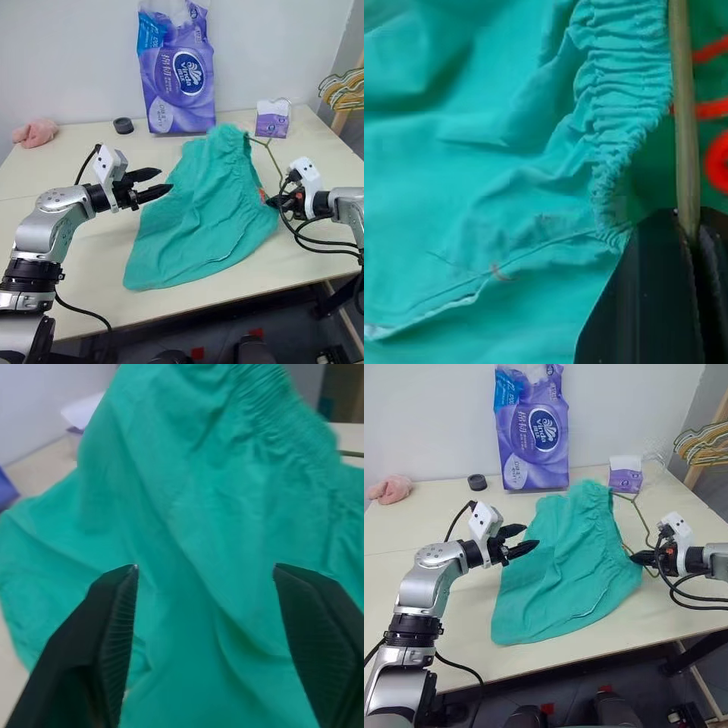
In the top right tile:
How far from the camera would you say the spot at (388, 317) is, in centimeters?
18.2

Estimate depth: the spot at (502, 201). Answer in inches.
6.3

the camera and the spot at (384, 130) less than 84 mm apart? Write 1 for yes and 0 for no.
0

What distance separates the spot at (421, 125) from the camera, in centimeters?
20.2

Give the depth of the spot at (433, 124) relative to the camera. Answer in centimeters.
19.9

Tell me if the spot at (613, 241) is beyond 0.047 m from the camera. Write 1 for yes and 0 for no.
1

